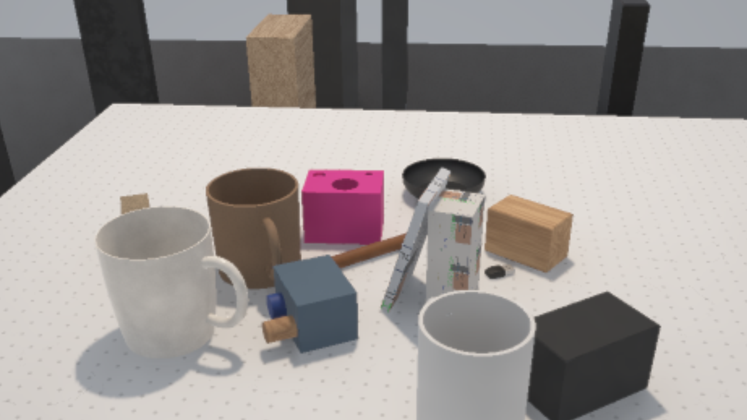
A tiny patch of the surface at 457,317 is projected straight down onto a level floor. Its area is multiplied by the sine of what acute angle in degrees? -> 0 deg
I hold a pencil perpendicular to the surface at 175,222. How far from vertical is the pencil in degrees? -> 89 deg
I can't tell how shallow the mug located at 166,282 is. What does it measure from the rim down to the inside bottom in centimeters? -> 10.0 centimetres
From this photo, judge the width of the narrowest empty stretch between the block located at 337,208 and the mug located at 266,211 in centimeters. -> 2.2 centimetres
